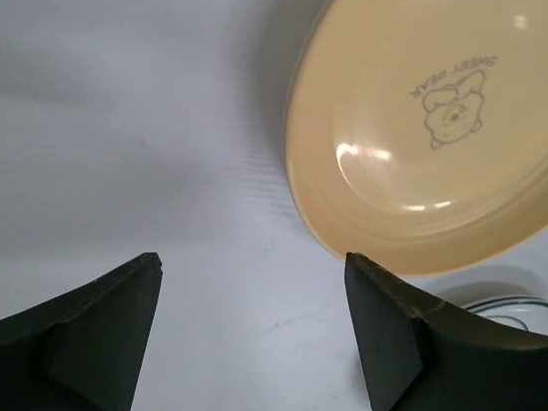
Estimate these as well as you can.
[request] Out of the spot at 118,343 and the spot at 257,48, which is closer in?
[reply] The spot at 118,343 is the nearer one.
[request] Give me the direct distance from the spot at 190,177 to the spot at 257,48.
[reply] Estimated: 73mm.
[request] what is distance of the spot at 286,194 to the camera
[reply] It's 225mm away.
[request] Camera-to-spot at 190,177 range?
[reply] Approximately 208mm.
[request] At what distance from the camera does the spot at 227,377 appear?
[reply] 305mm, roughly.
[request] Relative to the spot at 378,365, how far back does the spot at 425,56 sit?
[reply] The spot at 425,56 sits 90mm further back.
